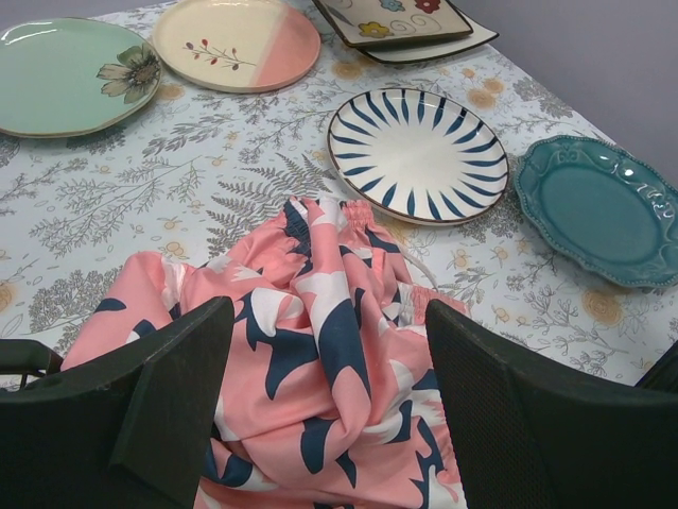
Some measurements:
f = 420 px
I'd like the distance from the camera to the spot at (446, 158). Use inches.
18.5 inches, roughly.
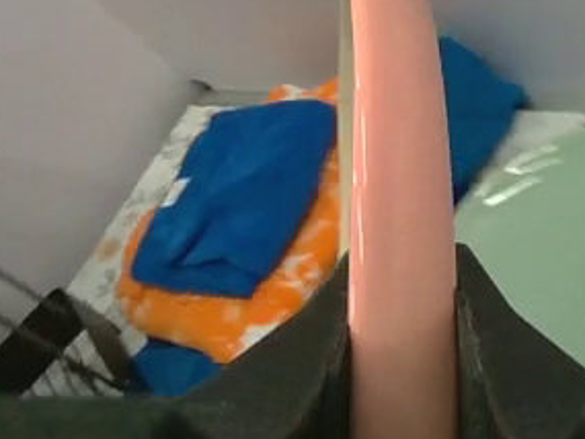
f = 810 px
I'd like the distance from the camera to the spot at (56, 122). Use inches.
35.3 inches, roughly.
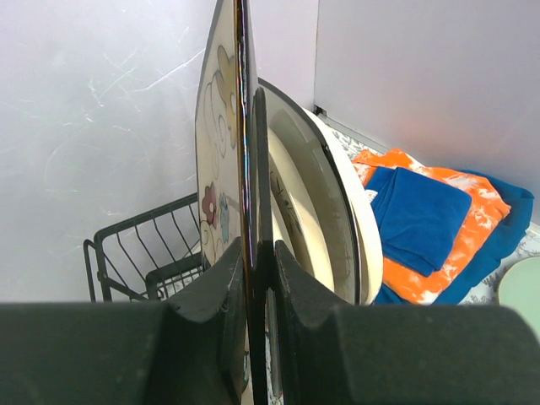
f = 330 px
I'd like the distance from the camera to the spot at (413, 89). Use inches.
22.9 inches, roughly.
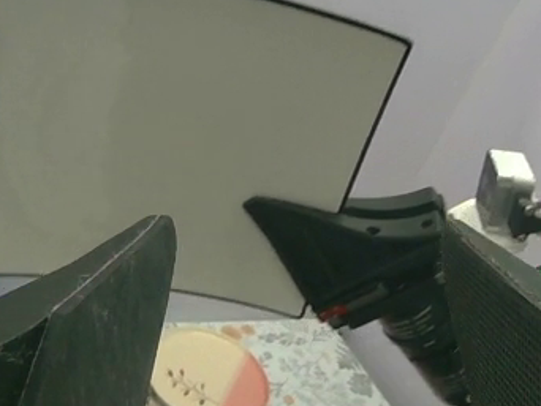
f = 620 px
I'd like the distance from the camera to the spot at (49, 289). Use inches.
3.9 inches, roughly.
